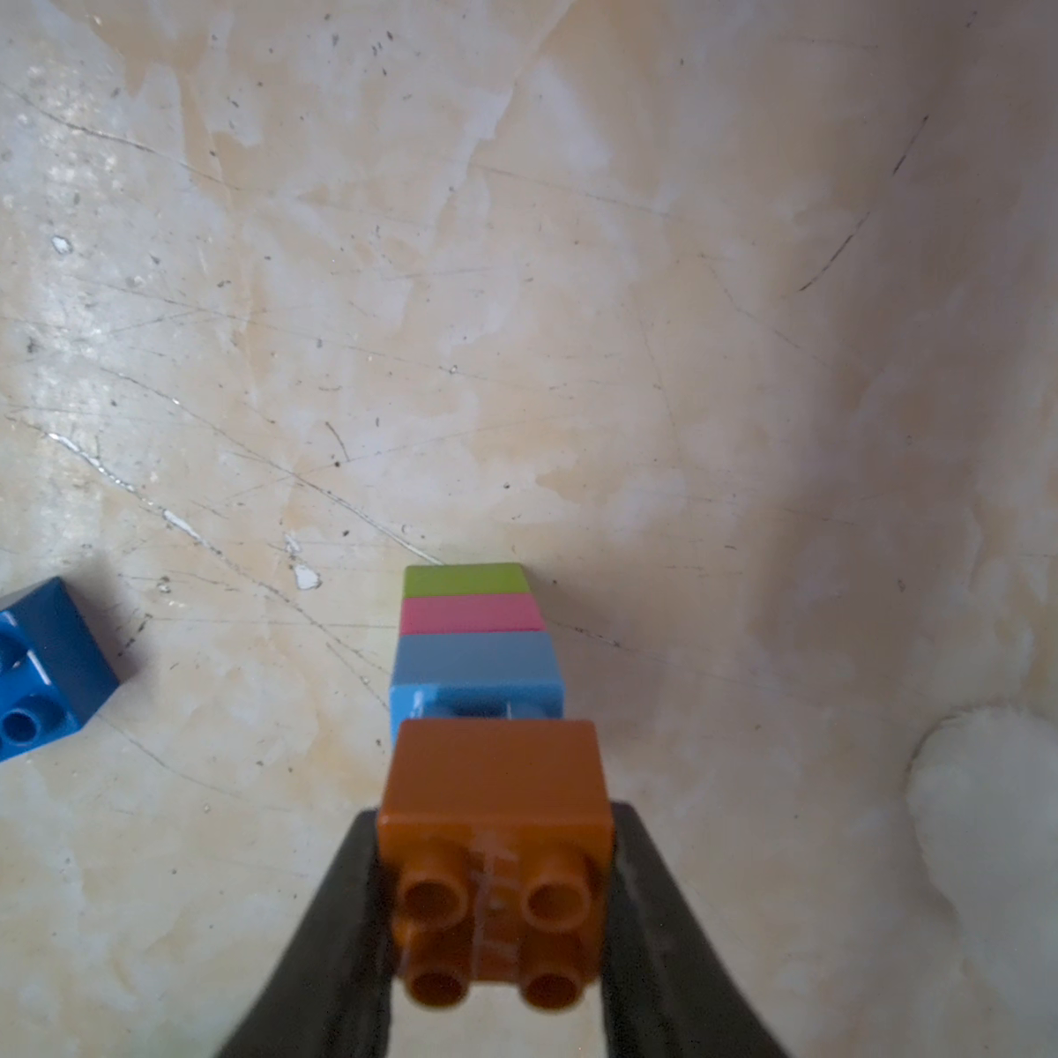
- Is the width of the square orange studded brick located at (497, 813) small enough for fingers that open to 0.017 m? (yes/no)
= no
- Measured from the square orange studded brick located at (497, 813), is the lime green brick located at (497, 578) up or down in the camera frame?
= up
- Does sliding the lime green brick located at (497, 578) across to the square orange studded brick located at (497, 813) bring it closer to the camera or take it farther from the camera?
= closer
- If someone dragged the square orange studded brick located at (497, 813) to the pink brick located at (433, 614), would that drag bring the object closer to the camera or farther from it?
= farther
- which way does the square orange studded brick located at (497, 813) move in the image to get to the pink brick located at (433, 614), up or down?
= up
